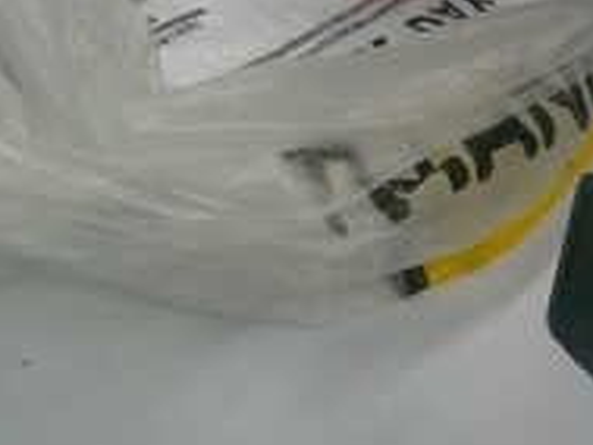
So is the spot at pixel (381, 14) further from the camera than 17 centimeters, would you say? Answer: yes
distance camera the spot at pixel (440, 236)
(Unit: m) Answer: 0.153 meters
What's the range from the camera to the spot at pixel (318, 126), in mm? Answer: 142 millimeters
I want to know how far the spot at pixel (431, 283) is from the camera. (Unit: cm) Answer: 17.5 centimeters
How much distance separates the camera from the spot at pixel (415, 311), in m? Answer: 0.171 meters
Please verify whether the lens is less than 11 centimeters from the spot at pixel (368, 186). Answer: no
